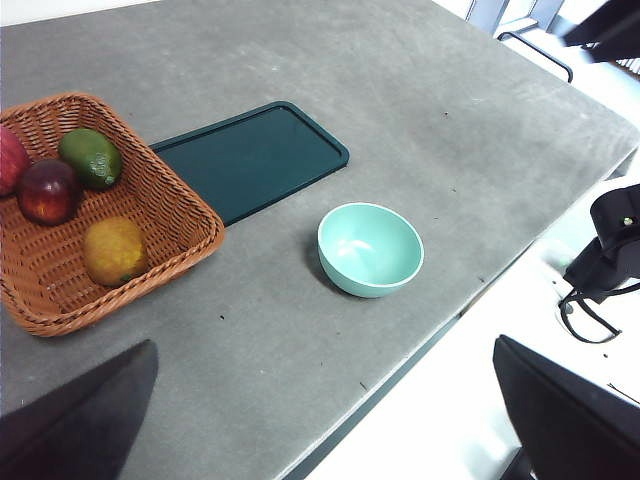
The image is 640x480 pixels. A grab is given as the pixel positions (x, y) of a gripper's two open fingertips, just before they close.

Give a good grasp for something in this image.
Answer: [[340, 311], [356, 276]]

